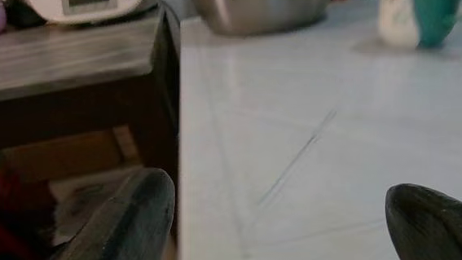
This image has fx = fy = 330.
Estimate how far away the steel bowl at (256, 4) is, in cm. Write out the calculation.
Real size ≈ 20.6 cm
Edge pixels: (195, 4), (327, 4)
Size in the image = 327 - 195 = 132 px
Distance from the camera = focal length · real size / size in the image = 330 · 20.6 / 132 = 51.5 cm
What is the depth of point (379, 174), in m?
0.179
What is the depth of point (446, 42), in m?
0.361
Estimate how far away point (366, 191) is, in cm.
16.8
